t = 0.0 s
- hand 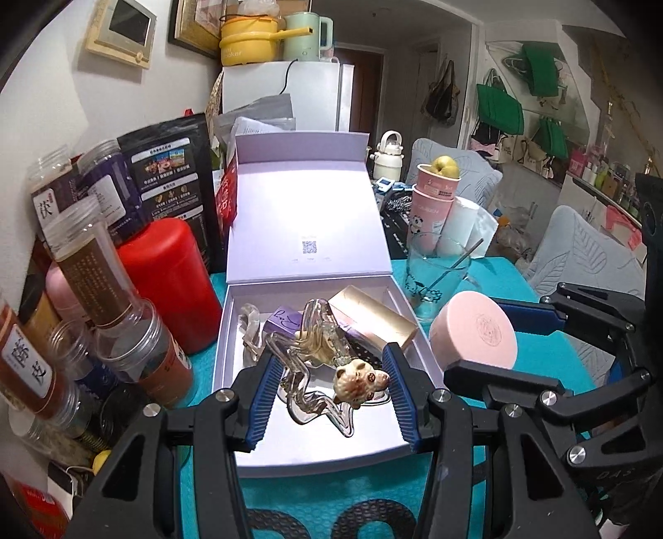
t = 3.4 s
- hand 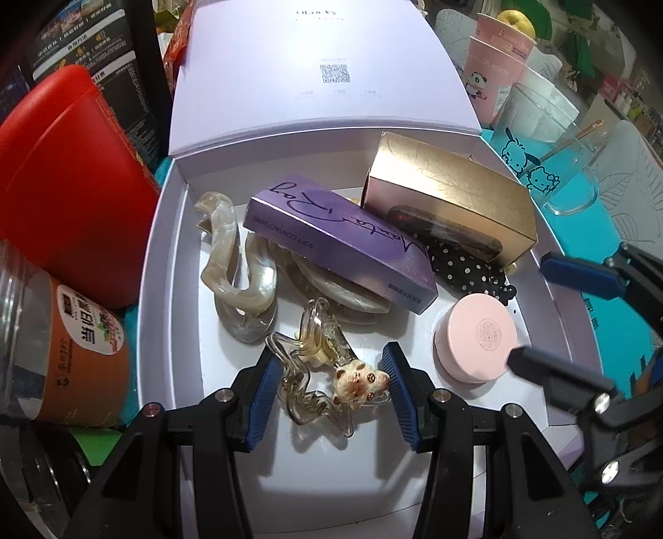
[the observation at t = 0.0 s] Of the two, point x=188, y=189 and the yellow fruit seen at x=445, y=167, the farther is the yellow fruit seen at x=445, y=167.
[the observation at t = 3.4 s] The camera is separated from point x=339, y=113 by 131 mm.
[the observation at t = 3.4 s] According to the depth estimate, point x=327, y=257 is 103 mm from the camera.
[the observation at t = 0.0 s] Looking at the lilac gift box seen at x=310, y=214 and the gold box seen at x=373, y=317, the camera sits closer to the gold box.
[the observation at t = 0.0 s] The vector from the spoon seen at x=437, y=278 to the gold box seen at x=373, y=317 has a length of 96 mm.
